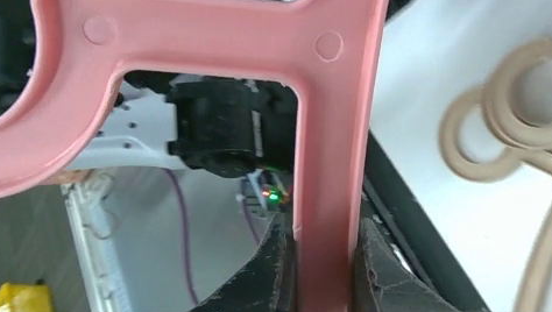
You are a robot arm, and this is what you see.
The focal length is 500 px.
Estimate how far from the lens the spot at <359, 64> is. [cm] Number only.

10.5

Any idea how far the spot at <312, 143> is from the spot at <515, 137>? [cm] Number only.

29.9

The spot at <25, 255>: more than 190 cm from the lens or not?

Yep

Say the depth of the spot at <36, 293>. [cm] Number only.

315.1

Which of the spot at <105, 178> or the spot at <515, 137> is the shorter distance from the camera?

spot at <515, 137>

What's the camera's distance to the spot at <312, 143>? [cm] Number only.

11.0

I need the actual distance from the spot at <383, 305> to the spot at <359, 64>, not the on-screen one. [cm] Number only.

5.0

